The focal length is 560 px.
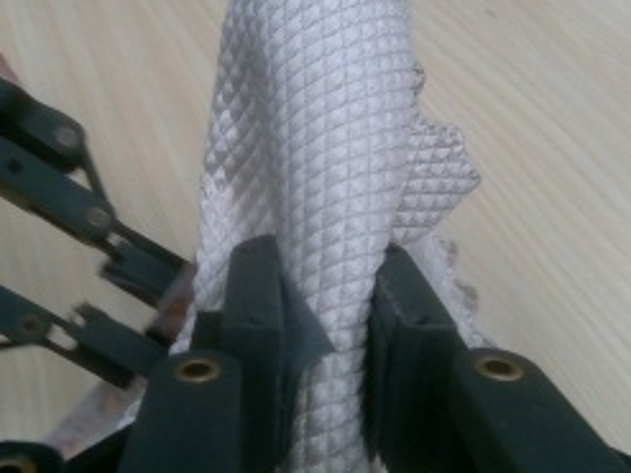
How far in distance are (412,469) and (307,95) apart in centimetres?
5.6

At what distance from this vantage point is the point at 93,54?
316 mm

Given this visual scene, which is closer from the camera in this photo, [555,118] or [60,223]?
[60,223]

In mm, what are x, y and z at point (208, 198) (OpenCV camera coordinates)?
(-21, -7, 107)

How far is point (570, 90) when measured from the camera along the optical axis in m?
0.330

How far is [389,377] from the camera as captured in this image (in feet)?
0.249

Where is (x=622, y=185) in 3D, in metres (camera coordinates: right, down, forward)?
(0.153, -0.026, 0.295)

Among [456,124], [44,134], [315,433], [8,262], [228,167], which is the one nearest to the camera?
[315,433]

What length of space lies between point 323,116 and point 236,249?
26mm

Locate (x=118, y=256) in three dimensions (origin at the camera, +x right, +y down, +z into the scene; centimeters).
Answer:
(-5.3, 0.5, 14.4)

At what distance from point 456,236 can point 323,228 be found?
19.4 centimetres

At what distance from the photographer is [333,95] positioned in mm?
86

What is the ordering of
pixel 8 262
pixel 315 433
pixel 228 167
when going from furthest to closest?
pixel 8 262 → pixel 228 167 → pixel 315 433

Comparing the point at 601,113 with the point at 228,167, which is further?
the point at 601,113

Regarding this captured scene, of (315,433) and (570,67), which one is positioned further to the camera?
(570,67)

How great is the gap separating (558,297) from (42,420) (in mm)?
223

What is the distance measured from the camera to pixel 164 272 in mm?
146

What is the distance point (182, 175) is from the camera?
0.903ft

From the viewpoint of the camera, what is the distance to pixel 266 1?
8.9 centimetres

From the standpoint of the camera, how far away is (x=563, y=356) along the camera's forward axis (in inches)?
9.47

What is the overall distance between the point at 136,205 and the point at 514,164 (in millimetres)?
193

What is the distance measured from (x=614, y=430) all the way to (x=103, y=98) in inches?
11.33

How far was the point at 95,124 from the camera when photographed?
0.947 feet
